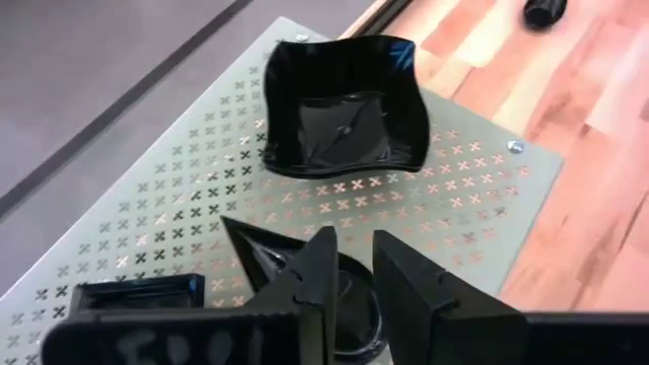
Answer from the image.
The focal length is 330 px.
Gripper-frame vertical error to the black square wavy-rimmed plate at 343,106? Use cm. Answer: The gripper's vertical error to the black square wavy-rimmed plate at 343,106, expressed in its own frame, is 3.0 cm up.
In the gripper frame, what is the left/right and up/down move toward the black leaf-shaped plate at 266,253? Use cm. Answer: Aligning the claw with the black leaf-shaped plate at 266,253 in the gripper's frame takes 4.2 cm left and 3.7 cm down.
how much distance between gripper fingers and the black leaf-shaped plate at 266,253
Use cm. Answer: The distance from the fingertips to the black leaf-shaped plate at 266,253 is 7.7 cm.
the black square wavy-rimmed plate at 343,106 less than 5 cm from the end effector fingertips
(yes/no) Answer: no
